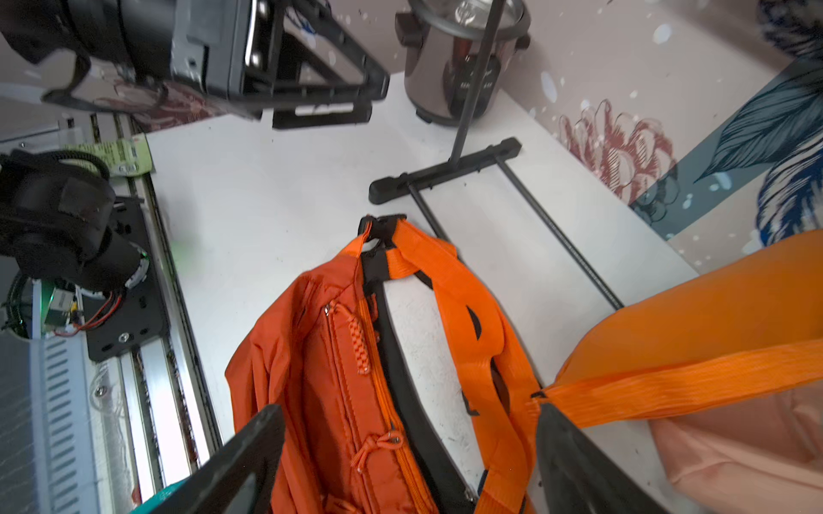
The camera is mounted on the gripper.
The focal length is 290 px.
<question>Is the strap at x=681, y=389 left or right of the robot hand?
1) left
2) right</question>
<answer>2</answer>
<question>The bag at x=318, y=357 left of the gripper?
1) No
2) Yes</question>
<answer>2</answer>
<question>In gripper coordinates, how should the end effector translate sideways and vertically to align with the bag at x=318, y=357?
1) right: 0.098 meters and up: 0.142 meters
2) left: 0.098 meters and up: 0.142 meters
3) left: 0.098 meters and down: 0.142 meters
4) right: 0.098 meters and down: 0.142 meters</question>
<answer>3</answer>
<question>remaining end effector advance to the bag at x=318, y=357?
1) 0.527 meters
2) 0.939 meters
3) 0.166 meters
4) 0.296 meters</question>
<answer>3</answer>
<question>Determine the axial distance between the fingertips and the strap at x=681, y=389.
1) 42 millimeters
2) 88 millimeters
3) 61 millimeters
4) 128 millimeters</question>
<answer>3</answer>
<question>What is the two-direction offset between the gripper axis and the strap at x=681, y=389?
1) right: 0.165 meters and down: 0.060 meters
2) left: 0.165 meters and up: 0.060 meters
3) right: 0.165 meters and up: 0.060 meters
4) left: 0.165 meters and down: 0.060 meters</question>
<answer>1</answer>
